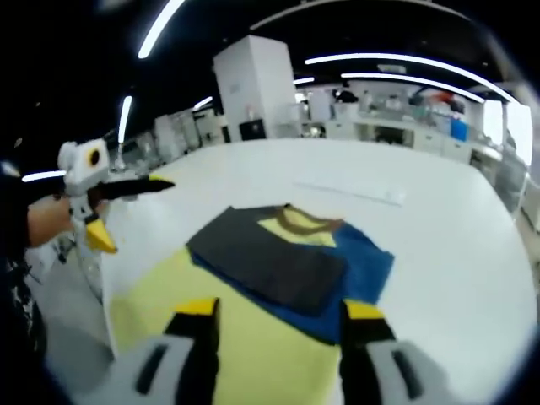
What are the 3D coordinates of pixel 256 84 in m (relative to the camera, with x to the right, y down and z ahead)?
(-0.316, -2.080, 2.148)

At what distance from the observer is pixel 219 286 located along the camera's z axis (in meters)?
0.237

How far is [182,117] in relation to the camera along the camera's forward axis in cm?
461.8

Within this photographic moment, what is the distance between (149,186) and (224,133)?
3543 mm

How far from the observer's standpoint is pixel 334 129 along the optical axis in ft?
6.663

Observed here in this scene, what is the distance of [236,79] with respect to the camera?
7.302 ft

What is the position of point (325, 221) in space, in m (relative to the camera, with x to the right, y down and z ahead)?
(0.087, 0.004, 0.313)

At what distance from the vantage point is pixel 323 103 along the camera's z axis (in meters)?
1.943

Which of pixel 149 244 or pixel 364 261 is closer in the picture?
pixel 364 261

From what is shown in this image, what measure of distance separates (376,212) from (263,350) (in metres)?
0.311

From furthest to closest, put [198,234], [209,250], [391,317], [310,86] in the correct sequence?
[310,86]
[198,234]
[209,250]
[391,317]

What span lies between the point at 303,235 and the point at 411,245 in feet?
0.615

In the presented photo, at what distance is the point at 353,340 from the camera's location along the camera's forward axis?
61 millimetres

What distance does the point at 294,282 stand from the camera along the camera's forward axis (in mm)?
218

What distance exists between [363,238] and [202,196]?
481 mm

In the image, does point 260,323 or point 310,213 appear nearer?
point 260,323

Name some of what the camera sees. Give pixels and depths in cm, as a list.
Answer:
- garment (287, 261): 25.1 cm
- power strip (346, 190): 40.4 cm

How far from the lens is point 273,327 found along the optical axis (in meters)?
0.176
